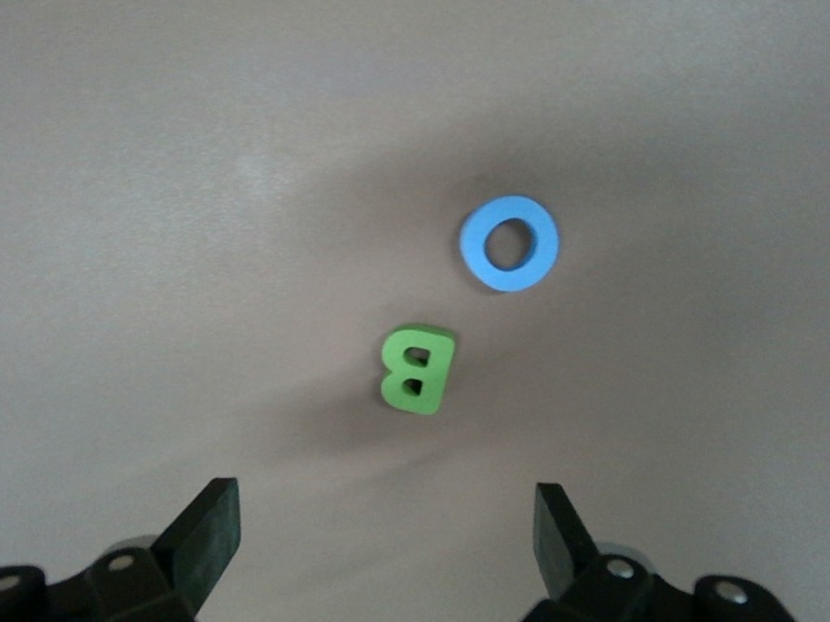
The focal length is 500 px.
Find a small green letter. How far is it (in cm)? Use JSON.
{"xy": [419, 350], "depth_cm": 18.7}
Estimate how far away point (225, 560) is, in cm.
14.0
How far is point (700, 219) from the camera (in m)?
0.180
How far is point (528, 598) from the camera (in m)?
0.218
